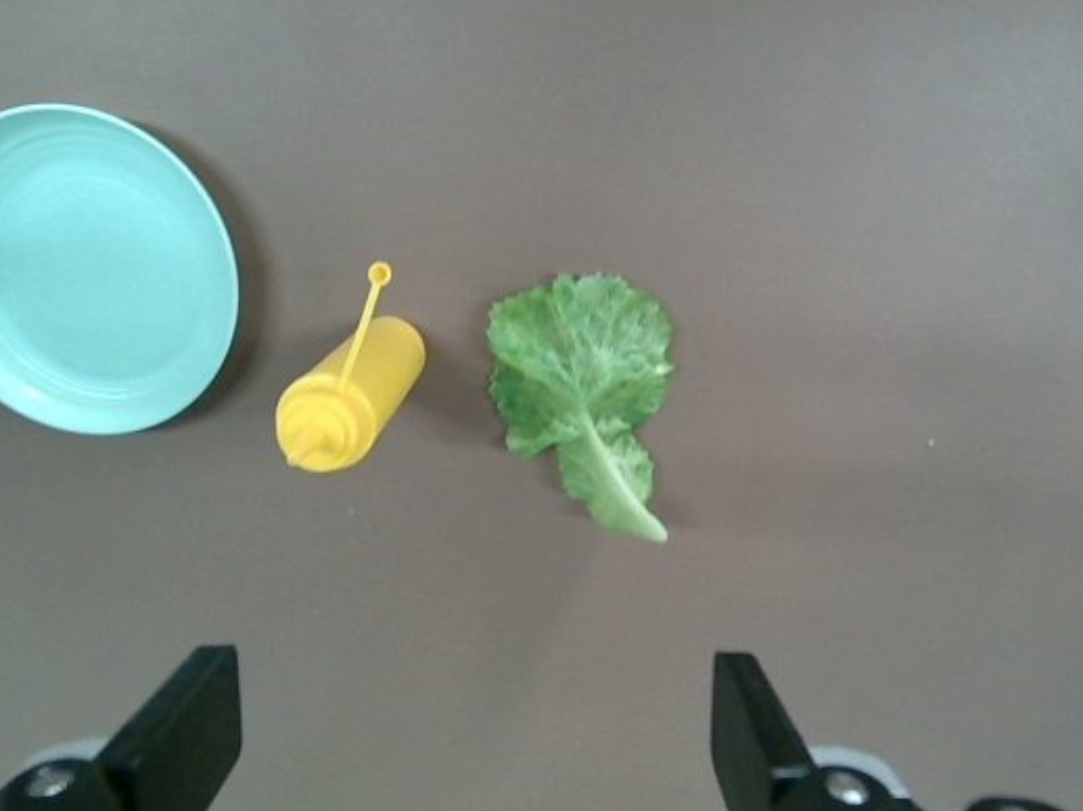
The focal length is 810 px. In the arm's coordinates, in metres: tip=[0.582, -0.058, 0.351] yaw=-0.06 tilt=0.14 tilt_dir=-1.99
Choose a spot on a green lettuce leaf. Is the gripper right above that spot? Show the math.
Green lettuce leaf: at (580, 345)
Going straight down, the gripper lands at: (538, 340)
Offset right in the image ≈ 0.025 m
Offset up in the image ≈ -0.003 m
Image right, in the arm's axes = (cos(yaw), sin(yaw)) = (cos(-0.06), sin(-0.06)) = (0.998, -0.060)
Image up, in the arm's axes = (-sin(yaw), cos(yaw)) = (0.060, 0.998)
Move = offset right × image right + offset up × image up = 0.025 × (0.998, -0.060) + (-0.003) × (0.060, 0.998) = (0.025, -0.004) m
New position = tip + move = (0.582, -0.058) + (0.025, -0.004) = (0.607, -0.062) m
Distance to move = √(0.025² + (-0.004)²) = 0.025 m
Lined up (within 0.02 m)? 0.025 ≥ 0.02, so no
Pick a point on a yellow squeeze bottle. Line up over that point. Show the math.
Yellow squeeze bottle: at (333, 412)
Going straight down, the gripper lands at: (538, 340)
Offset right in the image ≈ -0.088 m
Offset up in the image ≈ -0.006 m
Image right, in the arm's axes = (cos(yaw), sin(yaw)) = (cos(-0.06), sin(-0.06)) = (0.998, -0.060)
Image up, in the arm's axes = (-sin(yaw), cos(yaw)) = (0.060, 0.998)
Move = offset right × image right + offset up × image up = -0.088 × (0.998, -0.060) + (-0.006) × (0.060, 0.998) = (-0.088, -0.001) m
New position = tip + move = (0.582, -0.058) + (-0.088, -0.001) = (0.494, -0.059) m
Distance to move = √((-0.088)² + (-0.001)²) = 0.088 m
Lined up before the move (within 0.02 m)? 0.088 ≥ 0.02, so no
